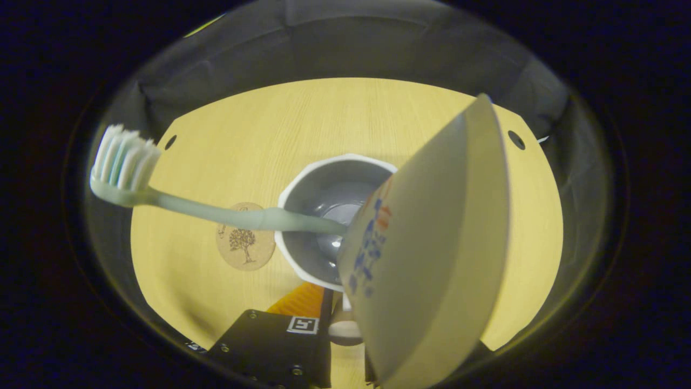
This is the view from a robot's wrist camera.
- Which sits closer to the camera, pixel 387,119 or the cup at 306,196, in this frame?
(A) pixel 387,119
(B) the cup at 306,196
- B
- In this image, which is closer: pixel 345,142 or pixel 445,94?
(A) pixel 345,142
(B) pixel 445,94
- A
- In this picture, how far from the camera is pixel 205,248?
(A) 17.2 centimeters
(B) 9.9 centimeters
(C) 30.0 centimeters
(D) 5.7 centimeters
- A
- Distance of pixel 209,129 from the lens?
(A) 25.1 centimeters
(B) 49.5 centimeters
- A
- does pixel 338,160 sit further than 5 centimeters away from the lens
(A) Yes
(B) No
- A
